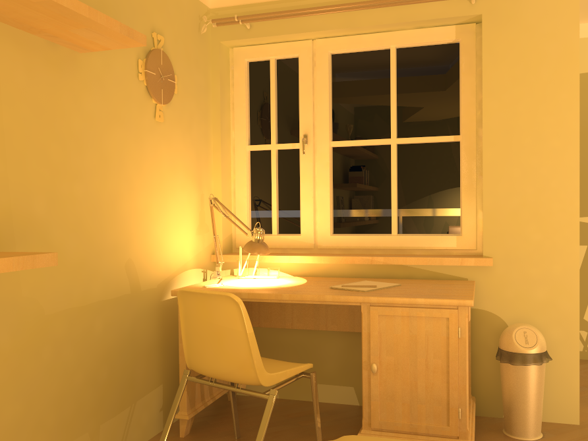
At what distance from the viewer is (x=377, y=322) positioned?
252cm

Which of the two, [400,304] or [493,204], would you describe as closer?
[400,304]

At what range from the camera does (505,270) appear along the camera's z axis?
9.87 feet

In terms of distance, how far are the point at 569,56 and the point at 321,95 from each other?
1.32 metres

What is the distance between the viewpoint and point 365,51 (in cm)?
337

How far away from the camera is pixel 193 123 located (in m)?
3.27

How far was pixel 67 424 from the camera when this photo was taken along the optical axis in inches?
89.1

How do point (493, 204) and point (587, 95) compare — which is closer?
point (493, 204)

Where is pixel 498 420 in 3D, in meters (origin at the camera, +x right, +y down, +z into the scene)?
(1.05, 1.03, 2.99)

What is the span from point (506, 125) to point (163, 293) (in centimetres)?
195

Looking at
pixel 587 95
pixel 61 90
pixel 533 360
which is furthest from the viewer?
pixel 587 95

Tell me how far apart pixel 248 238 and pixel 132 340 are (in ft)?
3.59

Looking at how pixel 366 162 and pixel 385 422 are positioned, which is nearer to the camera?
pixel 385 422

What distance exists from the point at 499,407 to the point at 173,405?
168 cm

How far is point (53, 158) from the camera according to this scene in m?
2.20

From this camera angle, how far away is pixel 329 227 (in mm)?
3421

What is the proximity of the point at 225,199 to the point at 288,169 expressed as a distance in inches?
16.6

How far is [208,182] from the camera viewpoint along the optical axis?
3.45m

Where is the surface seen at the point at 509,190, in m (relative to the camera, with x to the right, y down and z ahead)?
(1.11, -0.15, 3.00)

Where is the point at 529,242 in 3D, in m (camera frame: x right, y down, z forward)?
(1.20, 0.11, 2.97)

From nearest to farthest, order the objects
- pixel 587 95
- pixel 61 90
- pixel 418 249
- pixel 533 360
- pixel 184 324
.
pixel 61 90 < pixel 184 324 < pixel 533 360 < pixel 418 249 < pixel 587 95

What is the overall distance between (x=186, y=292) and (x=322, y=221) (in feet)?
4.14

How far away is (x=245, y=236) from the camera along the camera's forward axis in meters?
3.58
